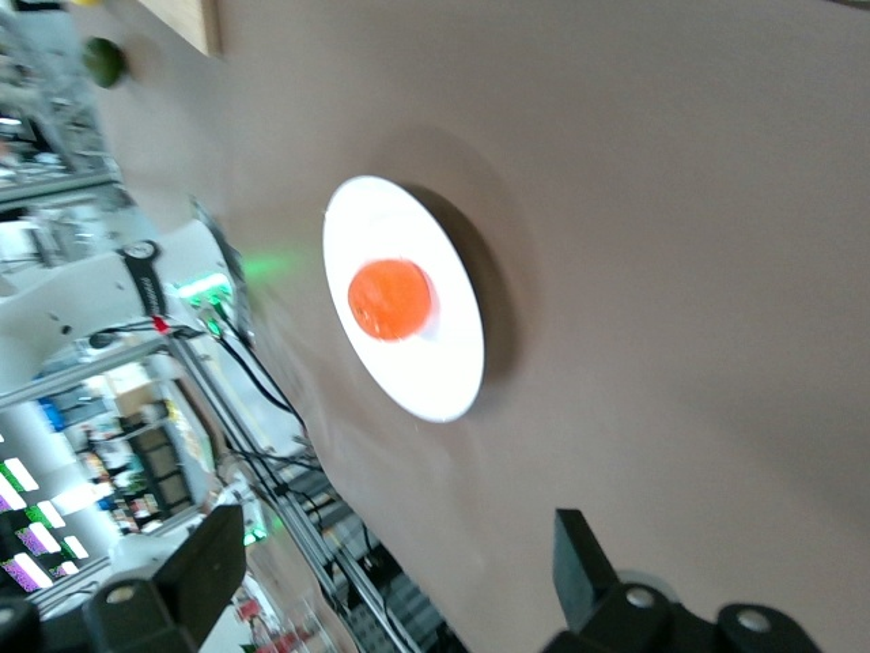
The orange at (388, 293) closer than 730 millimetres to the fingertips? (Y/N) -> Y
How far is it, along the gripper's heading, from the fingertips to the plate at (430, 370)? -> 317 millimetres
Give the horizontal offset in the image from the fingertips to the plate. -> 6 millimetres to the right
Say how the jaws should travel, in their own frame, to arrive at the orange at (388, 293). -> 29 millimetres to the left, 57 millimetres up, 288 millimetres forward
